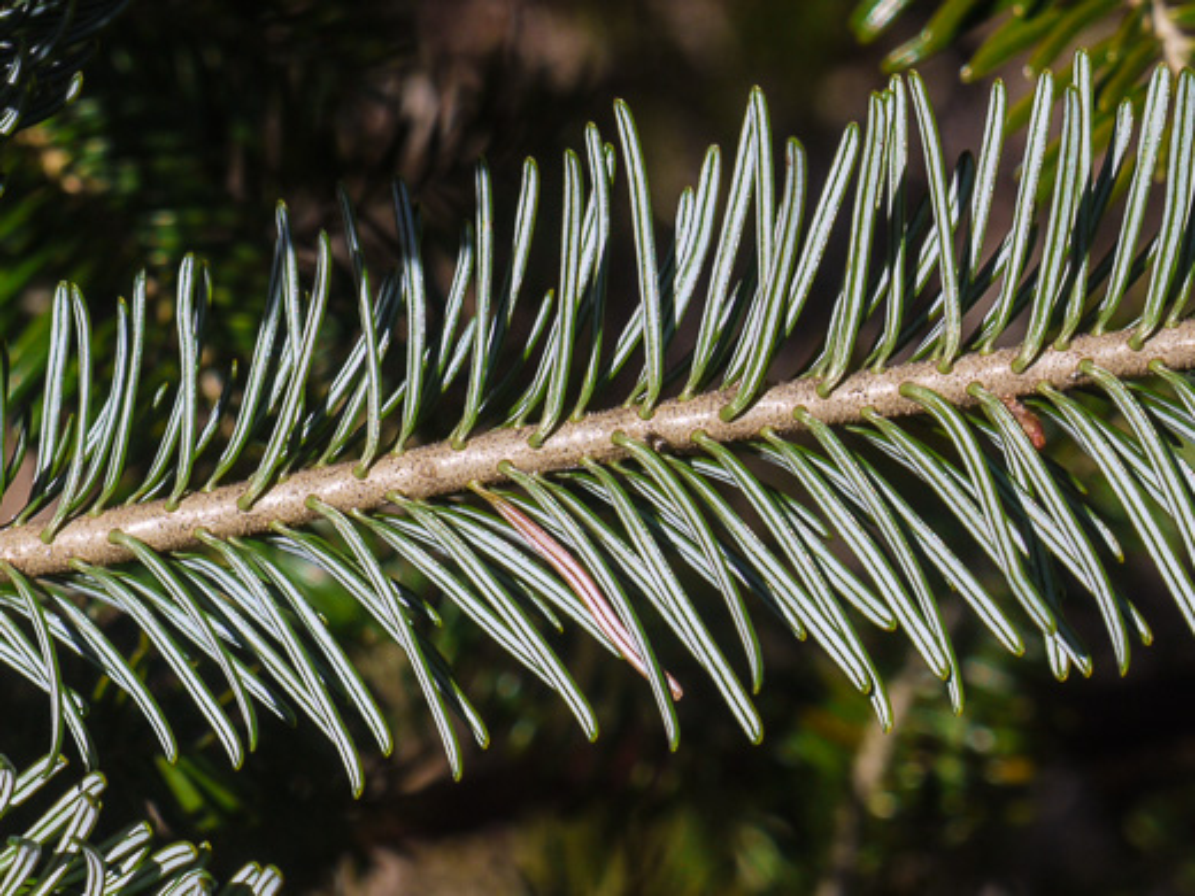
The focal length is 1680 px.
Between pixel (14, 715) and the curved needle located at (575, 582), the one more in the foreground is the curved needle located at (575, 582).
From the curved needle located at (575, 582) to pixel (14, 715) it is 6.0 cm.
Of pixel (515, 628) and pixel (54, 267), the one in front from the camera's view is pixel (515, 628).
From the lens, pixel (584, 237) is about 12.1 cm away.
